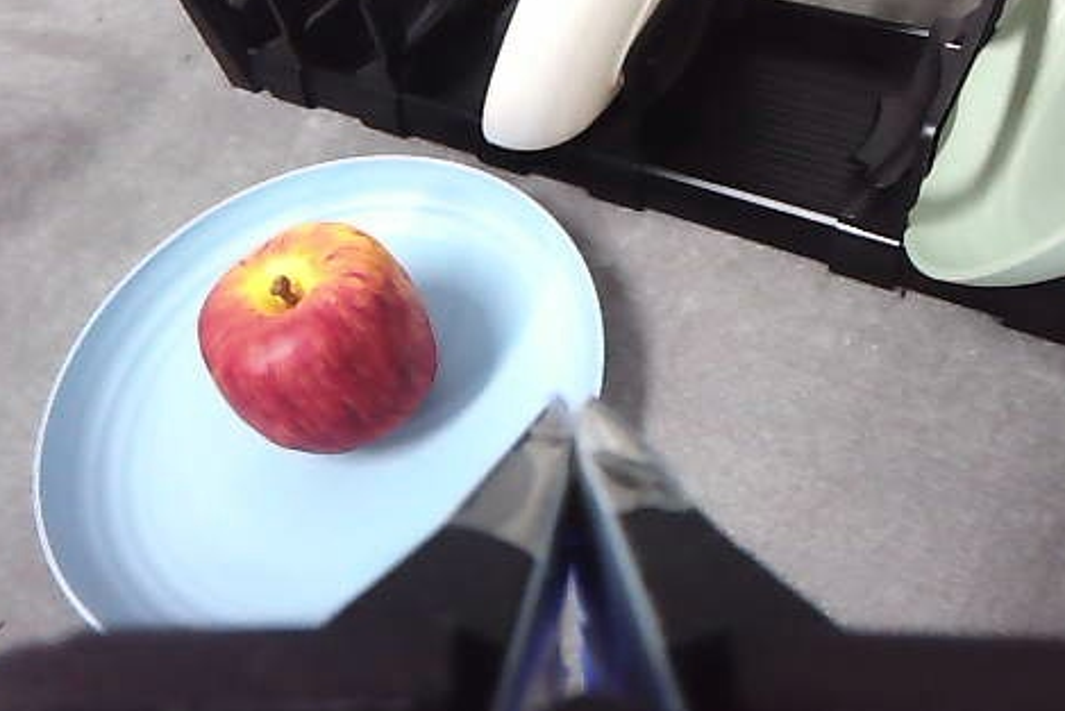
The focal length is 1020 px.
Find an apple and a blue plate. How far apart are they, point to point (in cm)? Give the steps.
Apple: at (316, 339), depth: about 30.7 cm
Blue plate: at (175, 519), depth: about 34.7 cm
Difference across the image: about 8.6 cm
Depth difference = 34.7 - 30.7 = 4.0 cm
Straight-line distance = sqrt(difference across the image^2 + depth difference^2) = sqrt(8.6^2 + 4.0^2) = 9.5 cm
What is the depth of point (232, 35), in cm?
46.5
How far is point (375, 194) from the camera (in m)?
0.41
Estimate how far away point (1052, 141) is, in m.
0.34
